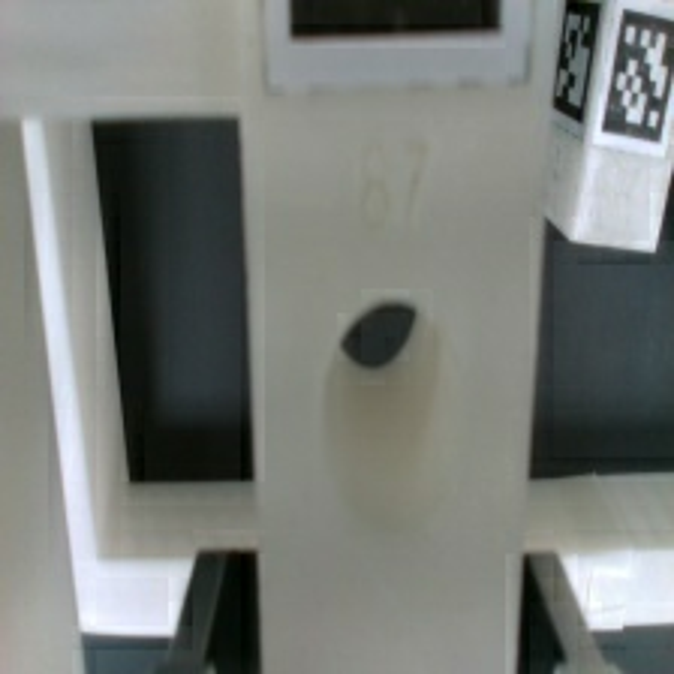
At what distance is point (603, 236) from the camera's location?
0.498 feet

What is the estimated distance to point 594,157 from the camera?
0.147 metres

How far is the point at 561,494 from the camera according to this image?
0.660ft

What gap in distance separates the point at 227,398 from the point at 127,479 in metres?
0.047

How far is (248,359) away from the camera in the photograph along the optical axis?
0.194 meters

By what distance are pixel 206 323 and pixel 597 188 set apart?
142 millimetres

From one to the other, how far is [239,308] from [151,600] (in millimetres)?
71

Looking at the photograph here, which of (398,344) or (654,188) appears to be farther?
(398,344)

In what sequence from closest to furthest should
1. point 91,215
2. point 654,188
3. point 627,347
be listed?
point 654,188, point 91,215, point 627,347

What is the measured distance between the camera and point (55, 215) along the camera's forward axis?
0.158 metres

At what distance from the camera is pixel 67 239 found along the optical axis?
0.163 meters

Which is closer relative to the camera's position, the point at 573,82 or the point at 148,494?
the point at 573,82

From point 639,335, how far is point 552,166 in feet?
0.217

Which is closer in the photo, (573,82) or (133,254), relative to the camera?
(573,82)

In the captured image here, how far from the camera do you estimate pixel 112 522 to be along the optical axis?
188mm

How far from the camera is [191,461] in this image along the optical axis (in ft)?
0.665

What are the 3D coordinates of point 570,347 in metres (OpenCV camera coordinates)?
(0.093, 0.004, 0.195)

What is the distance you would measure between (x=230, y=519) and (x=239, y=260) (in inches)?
2.35

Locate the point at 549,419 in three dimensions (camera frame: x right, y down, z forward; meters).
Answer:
(0.087, 0.021, 0.201)

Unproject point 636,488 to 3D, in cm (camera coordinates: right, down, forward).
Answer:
(12.5, 3.8, 20.2)

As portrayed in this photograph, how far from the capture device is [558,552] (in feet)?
0.598

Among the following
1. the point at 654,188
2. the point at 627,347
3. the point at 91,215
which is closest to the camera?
the point at 654,188

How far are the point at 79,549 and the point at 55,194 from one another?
75 mm
